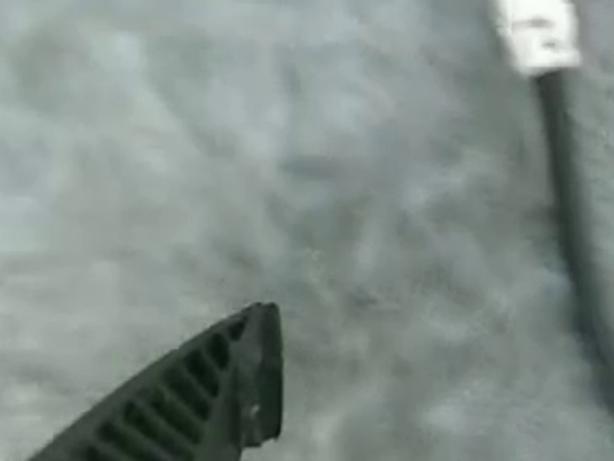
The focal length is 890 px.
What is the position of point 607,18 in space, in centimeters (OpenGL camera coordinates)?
(5.0, 3.5, -14.6)

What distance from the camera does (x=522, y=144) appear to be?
0.145 meters

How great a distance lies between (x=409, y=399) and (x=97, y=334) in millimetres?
50

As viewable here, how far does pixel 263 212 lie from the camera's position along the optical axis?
13.9cm

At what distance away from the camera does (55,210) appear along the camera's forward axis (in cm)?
13.5

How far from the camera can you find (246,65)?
5.40 inches

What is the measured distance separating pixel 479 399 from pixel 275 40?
0.067m

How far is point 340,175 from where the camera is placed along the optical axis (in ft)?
0.461

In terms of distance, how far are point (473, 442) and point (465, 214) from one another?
0.122 ft

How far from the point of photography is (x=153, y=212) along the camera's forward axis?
137 millimetres

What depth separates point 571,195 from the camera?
14.6cm

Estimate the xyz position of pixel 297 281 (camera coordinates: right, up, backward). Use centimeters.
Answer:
(-0.2, -0.8, -14.1)

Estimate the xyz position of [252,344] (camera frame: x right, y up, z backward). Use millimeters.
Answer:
(-7, -15, -117)

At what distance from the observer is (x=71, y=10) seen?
13.3 centimetres

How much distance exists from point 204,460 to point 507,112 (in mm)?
75

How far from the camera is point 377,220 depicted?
0.465ft
